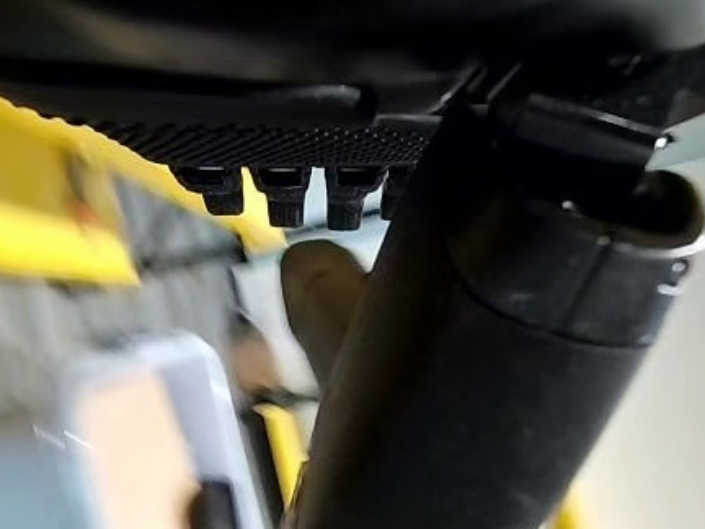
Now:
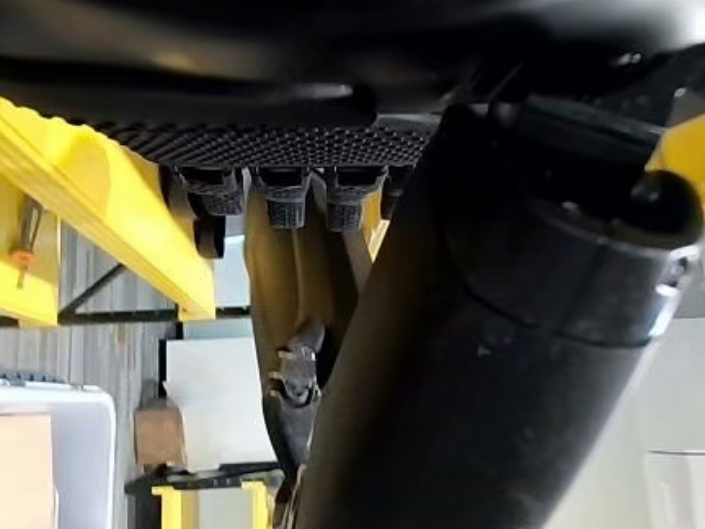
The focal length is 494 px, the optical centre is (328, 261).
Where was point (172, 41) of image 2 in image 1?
on the gripper
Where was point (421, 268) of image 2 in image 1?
on the gripper
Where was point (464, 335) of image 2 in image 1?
on the gripper
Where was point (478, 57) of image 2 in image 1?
on the gripper
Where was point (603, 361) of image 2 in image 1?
on the gripper
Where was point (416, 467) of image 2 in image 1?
on the gripper
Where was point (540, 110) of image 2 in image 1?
on the gripper
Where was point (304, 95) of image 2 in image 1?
on the gripper
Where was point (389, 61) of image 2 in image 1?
on the gripper
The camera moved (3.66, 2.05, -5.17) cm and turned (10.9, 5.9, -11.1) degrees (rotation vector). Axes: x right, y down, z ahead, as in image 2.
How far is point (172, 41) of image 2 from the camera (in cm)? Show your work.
In image 1: it moves with the camera, so can't triangulate
Estimated depth ≈ 6.2 cm
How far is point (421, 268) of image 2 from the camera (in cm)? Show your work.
In image 1: it moves with the camera, so can't triangulate
Estimated depth ≈ 6.7 cm
